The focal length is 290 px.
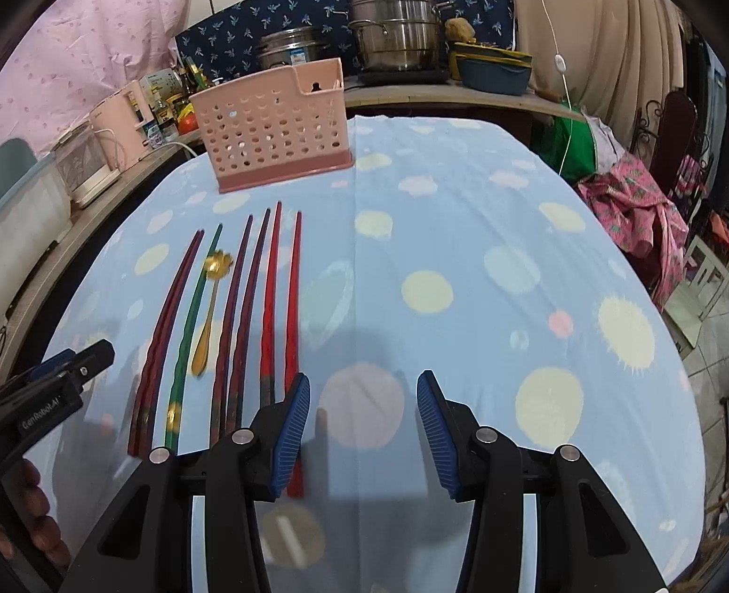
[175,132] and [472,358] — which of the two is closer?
[472,358]

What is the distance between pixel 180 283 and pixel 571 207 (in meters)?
0.402

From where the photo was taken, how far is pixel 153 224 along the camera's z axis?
321mm

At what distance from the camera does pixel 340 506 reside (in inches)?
4.37

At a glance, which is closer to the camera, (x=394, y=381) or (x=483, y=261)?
(x=394, y=381)

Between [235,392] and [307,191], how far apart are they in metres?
0.229

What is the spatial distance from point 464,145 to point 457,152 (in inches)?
1.65

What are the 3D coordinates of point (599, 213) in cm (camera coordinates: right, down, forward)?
(70.1, -25.8, 63.6)

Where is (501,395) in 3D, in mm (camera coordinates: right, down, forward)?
(74, 53, 138)

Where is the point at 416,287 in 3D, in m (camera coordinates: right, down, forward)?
(0.035, -0.006, 0.194)

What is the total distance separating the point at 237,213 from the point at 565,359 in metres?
0.328

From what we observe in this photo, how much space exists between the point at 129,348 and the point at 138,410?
0.221 ft

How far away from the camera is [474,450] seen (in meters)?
0.071

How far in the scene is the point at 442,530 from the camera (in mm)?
97

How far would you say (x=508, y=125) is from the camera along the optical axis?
0.660 meters

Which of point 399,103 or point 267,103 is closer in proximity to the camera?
point 267,103

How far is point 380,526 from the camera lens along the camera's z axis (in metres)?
0.103

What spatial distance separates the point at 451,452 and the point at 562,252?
0.692ft

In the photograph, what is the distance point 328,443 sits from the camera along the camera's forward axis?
0.437 feet

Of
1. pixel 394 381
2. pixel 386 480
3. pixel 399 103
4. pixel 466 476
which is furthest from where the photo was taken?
pixel 399 103

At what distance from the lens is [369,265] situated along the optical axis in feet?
0.700

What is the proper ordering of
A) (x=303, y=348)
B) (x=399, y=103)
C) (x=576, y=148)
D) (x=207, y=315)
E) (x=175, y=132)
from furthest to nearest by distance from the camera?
(x=175, y=132) > (x=576, y=148) > (x=399, y=103) > (x=207, y=315) > (x=303, y=348)

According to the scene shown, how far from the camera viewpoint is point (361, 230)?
0.244 metres
